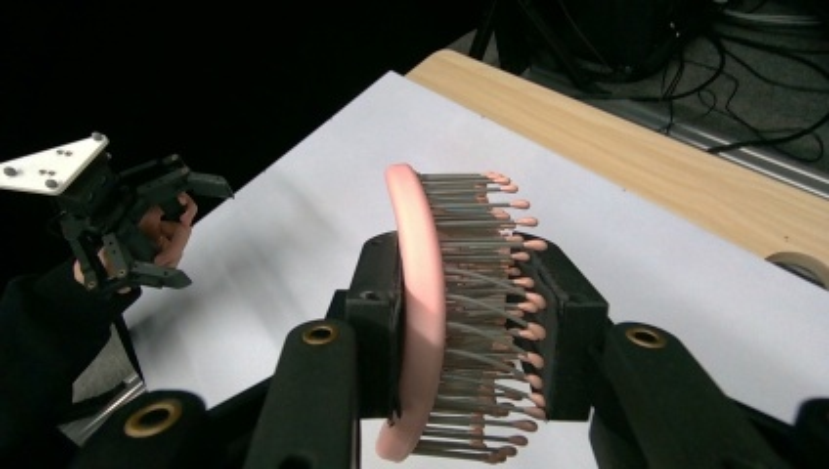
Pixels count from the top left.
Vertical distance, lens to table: 365 mm
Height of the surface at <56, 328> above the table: 101 mm
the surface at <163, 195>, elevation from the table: 143 mm
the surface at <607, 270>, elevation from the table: 0 mm
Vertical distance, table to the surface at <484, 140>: 0 mm
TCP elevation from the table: 271 mm
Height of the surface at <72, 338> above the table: 85 mm
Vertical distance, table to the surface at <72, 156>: 218 mm
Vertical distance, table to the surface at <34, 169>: 226 mm
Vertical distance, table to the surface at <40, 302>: 121 mm
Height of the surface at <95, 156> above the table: 206 mm
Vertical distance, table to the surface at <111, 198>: 169 mm
